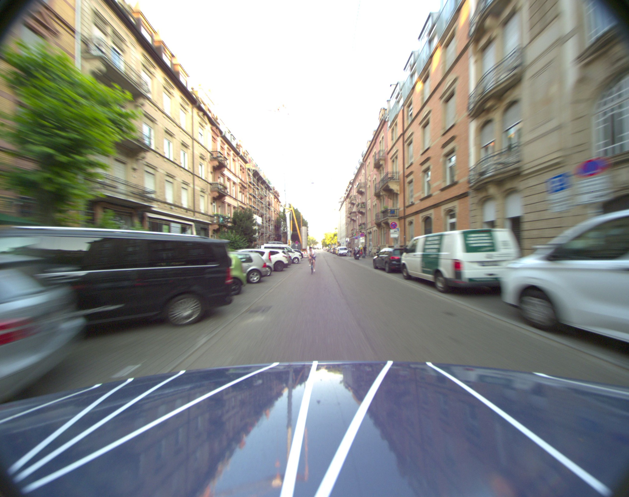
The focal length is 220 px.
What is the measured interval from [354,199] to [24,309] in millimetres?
47143

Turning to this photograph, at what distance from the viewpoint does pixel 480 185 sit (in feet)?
31.9

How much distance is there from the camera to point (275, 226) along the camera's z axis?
6083 centimetres

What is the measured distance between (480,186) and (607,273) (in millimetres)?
8306

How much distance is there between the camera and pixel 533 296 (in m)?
4.04

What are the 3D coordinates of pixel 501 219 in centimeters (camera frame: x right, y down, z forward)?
(788, -132, 939)

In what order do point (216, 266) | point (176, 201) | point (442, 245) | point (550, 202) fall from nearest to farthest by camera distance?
1. point (216, 266)
2. point (550, 202)
3. point (442, 245)
4. point (176, 201)

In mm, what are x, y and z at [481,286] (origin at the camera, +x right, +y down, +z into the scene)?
(4477, 956, 5959)

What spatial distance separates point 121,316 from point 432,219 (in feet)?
53.2

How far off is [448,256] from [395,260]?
18.5 feet

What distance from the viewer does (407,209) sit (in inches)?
765

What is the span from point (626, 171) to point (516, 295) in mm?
5154

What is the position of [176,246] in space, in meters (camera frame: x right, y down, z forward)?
(-2.83, -0.09, 4.51)

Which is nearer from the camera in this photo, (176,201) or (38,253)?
(38,253)

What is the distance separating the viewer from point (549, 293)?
3499 millimetres

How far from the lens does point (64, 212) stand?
26.7 feet

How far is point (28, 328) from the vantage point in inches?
84.1

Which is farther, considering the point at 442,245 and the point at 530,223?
the point at 530,223

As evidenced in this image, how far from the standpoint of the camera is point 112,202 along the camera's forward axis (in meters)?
12.6

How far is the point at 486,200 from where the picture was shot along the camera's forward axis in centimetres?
1019

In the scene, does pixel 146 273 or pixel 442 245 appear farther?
pixel 442 245

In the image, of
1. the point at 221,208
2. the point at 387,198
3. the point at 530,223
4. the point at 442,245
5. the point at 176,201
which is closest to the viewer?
the point at 442,245

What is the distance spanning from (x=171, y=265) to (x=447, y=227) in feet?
47.2
